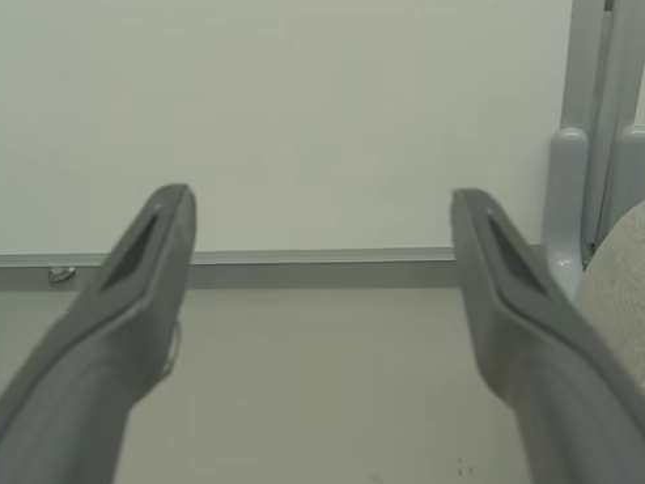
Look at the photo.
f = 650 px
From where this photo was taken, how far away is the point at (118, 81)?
around 67.6cm

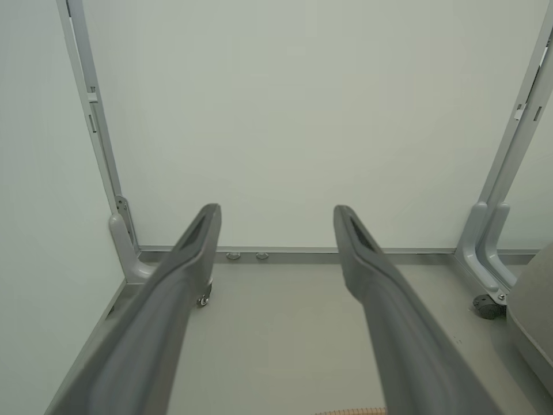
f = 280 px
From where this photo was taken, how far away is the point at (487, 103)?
around 63.0cm

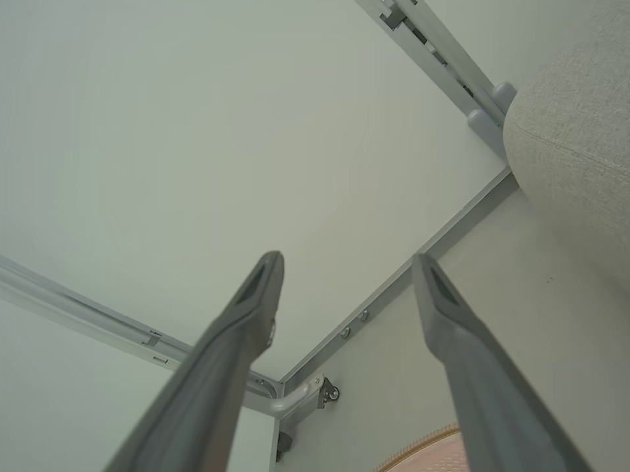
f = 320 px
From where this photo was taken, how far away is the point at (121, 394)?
around 72.3cm

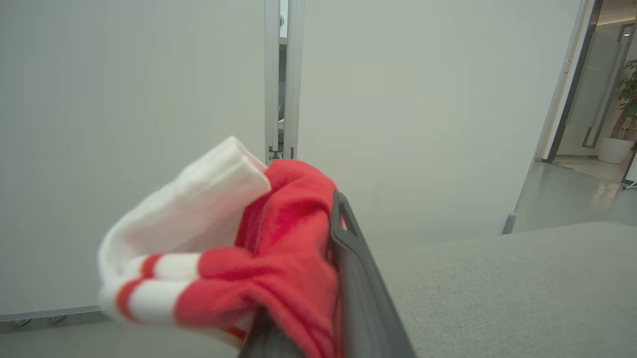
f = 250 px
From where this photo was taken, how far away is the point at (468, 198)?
around 83.1cm

